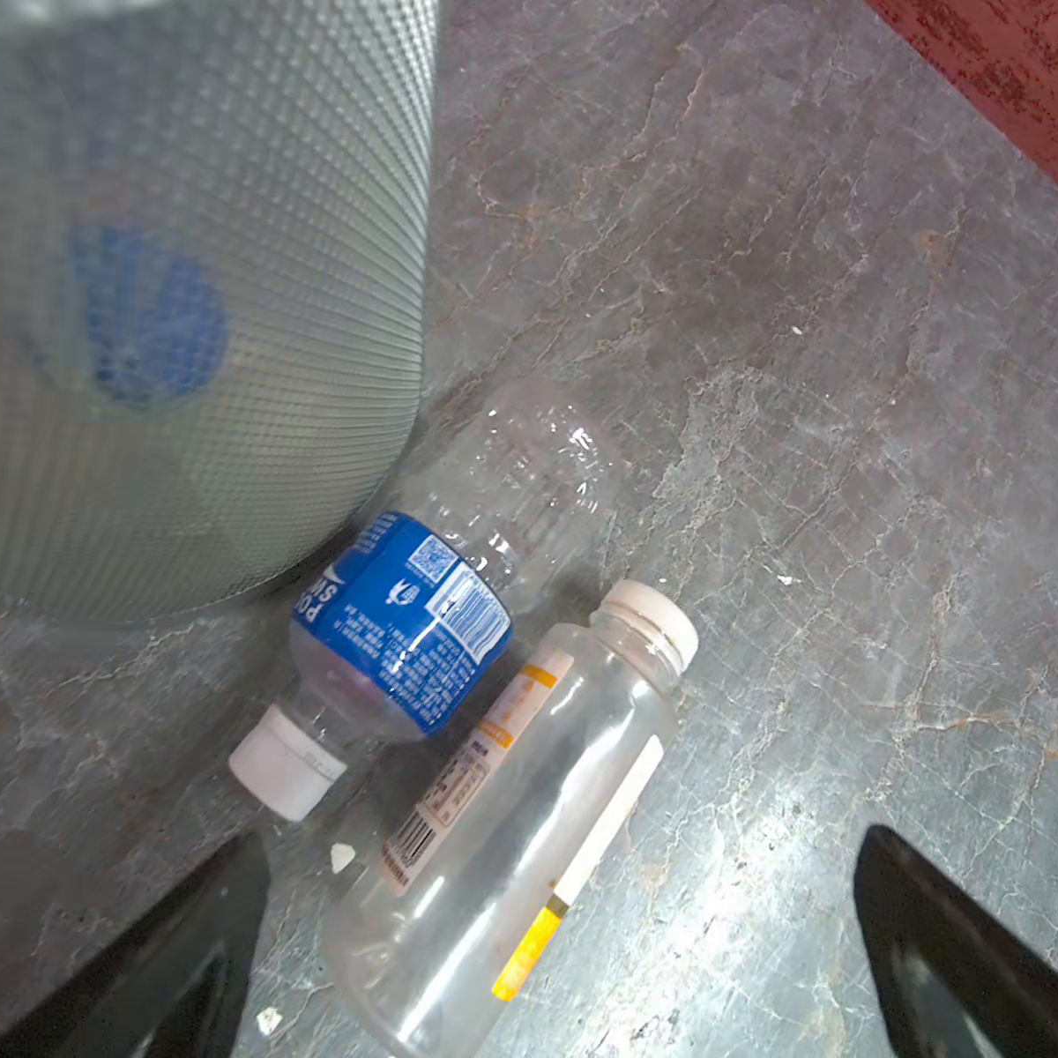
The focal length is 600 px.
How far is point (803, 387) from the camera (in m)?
0.325
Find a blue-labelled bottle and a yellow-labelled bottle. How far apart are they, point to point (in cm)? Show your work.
Blue-labelled bottle: at (404, 622), depth ~ 18.3 cm
Yellow-labelled bottle: at (517, 824), depth ~ 18.0 cm
Difference across the image ~ 6.7 cm
Depth difference = 18.3 - 18.0 = 0.3 cm
Straight-line distance = sqrt(difference across the image**2 + depth difference**2) = sqrt(6.7**2 + 0.3**2) = 6.7 cm
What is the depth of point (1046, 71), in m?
0.450
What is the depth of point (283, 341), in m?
0.131
